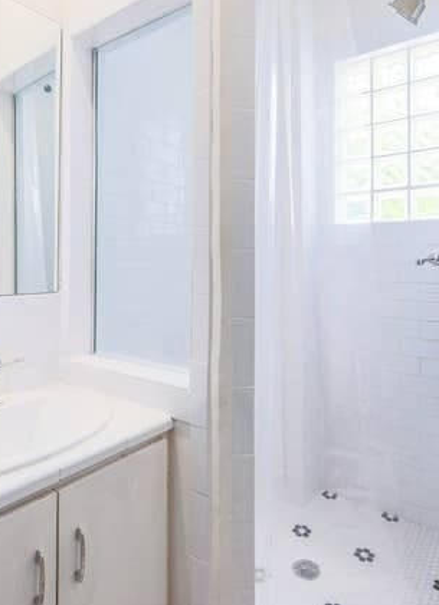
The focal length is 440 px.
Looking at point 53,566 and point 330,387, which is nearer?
point 53,566

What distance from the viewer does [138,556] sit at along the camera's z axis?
1.07 metres

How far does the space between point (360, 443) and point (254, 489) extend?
0.55 metres

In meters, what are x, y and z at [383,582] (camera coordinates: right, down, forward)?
(0.57, 0.97, 1.53)

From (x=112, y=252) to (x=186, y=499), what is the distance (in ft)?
2.77

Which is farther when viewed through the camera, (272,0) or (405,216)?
(405,216)

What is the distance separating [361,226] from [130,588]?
4.01ft

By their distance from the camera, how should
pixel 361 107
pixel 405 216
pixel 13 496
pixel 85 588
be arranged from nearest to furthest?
pixel 13 496 < pixel 85 588 < pixel 361 107 < pixel 405 216

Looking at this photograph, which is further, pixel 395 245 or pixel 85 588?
pixel 395 245

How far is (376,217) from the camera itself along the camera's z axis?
59.8 inches

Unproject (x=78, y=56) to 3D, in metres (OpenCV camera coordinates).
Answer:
(-0.48, -0.84, 1.50)

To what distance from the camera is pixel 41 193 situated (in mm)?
1486

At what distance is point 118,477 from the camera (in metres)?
1.02

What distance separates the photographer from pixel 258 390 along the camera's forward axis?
4.16 ft

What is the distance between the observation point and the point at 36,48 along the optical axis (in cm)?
145

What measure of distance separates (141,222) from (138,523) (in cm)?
90

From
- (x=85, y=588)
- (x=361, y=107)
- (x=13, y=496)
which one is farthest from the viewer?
(x=361, y=107)

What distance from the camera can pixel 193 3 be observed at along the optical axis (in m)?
1.12

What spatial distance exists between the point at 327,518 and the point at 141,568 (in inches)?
36.8

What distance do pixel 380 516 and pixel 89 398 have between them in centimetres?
125

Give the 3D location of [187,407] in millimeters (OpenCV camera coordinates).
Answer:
(-82, 274, 1147)

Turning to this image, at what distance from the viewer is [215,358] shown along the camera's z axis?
108 cm

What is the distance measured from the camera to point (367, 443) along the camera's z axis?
58.3 inches
